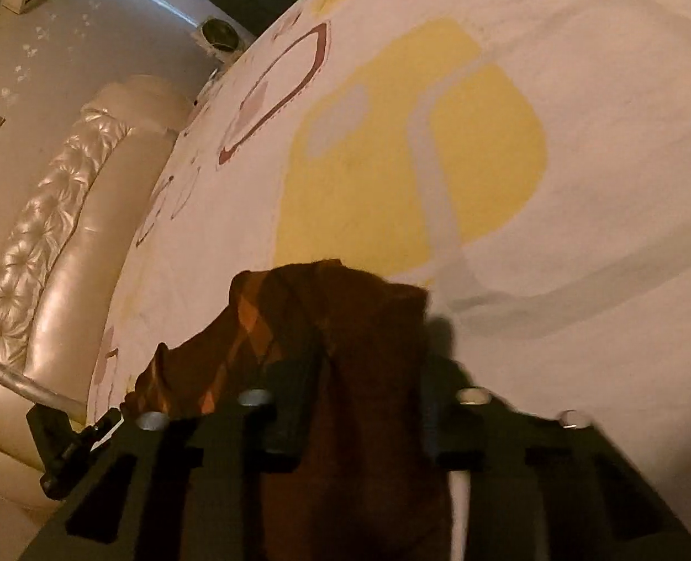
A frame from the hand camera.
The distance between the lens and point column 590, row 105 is 0.104 metres.
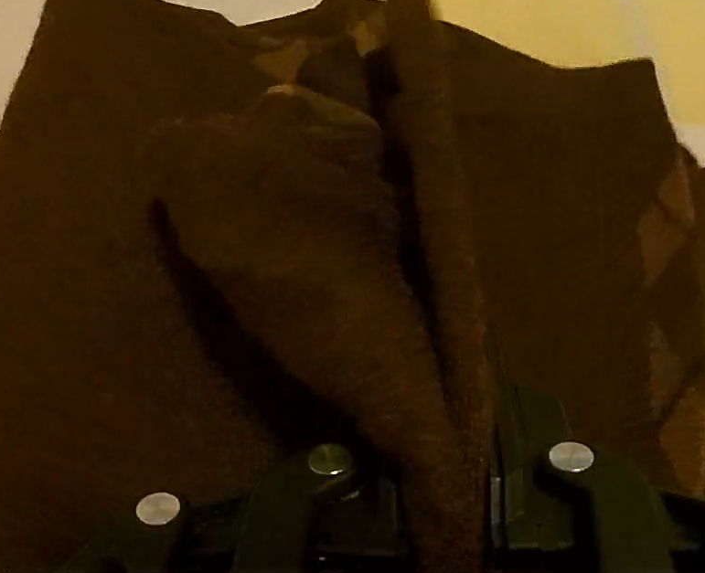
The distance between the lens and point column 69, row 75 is 0.165 metres.
